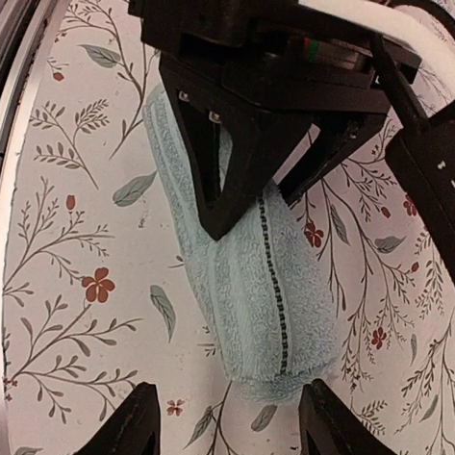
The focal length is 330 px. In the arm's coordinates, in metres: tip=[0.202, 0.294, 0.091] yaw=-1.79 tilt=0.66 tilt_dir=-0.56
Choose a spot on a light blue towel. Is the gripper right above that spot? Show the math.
Light blue towel: at (259, 284)
Going straight down, the gripper lands at: (192, 350)
Gap right in the picture: about 0.019 m
Gap up in the picture: about 0.036 m
Picture right, in the arm's axes = (cos(yaw), sin(yaw)) = (cos(-1.79), sin(-1.79)) = (-0.217, -0.976)
Picture up, in the arm's axes = (-sin(yaw), cos(yaw)) = (0.976, -0.217)
Move = gap right * picture right + gap up * picture up = 0.019 * (-0.217, -0.976) + 0.036 * (0.976, -0.217) = (0.031, -0.026) m
Goal = tip + move = (0.202, 0.294) + (0.031, -0.026) = (0.233, 0.268) m
Distance to move = sqrt(0.031^2 + (-0.026)^2) = 0.040 m
Lined up (within 0.02 m)? 0.040 >= 0.02, so no
